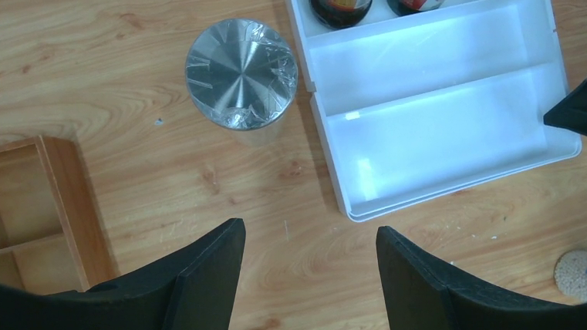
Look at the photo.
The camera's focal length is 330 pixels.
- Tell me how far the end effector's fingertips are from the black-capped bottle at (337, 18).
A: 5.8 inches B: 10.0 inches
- B
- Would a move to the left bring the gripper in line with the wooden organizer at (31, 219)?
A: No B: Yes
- B
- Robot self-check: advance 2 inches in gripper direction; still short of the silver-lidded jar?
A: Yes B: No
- A
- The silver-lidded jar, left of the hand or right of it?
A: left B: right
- A
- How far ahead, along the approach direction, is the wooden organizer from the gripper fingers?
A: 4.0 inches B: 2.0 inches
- A
